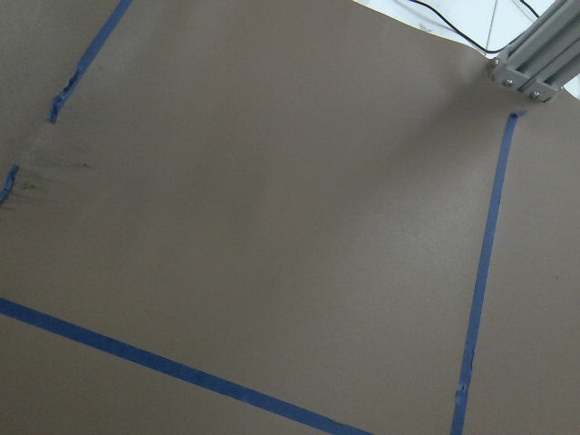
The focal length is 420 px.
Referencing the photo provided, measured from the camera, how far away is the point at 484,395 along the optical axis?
343 millimetres

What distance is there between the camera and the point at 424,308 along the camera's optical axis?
0.356 meters

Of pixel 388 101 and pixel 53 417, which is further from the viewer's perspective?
pixel 388 101

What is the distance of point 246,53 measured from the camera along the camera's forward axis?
40.3 cm

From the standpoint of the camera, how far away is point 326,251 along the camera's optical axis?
1.169 feet

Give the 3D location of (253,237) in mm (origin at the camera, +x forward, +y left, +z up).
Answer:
(349, 31, -15)

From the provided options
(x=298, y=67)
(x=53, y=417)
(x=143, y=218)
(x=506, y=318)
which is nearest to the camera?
(x=53, y=417)

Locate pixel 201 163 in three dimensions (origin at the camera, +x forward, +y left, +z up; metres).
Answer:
(0.361, 0.076, 0.048)

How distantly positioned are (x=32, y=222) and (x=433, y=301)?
0.328m

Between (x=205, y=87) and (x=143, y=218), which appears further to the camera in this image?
(x=205, y=87)

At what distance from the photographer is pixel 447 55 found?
17.60 inches

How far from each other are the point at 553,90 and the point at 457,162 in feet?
0.436

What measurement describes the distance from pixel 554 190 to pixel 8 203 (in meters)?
0.490

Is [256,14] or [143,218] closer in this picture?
[143,218]

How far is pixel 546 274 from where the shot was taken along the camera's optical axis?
0.390m

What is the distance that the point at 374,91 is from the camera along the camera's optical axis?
0.418m

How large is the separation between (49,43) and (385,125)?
313mm

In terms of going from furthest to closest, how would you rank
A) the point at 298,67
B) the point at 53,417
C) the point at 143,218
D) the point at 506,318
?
the point at 298,67
the point at 506,318
the point at 143,218
the point at 53,417

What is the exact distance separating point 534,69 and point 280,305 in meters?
0.340

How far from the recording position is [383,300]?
0.352m

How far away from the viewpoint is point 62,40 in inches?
14.64

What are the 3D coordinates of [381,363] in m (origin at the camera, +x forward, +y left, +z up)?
(0.335, -0.073, -0.114)

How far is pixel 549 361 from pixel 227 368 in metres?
0.275
